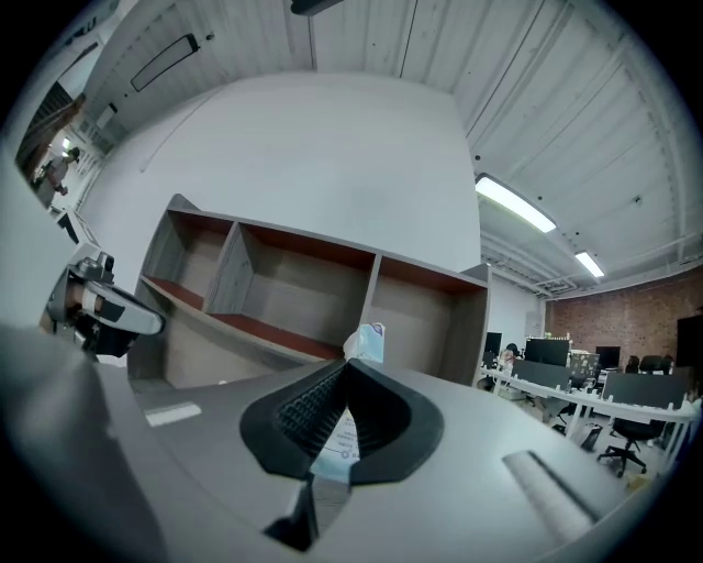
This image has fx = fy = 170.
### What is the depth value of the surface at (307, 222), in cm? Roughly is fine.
42 cm

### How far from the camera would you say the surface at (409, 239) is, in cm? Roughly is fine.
43 cm

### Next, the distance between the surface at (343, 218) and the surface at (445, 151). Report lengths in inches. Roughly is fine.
21 in

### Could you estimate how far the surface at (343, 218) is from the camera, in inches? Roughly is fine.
17 in

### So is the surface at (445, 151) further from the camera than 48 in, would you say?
no

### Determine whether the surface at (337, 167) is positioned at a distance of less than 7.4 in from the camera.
no

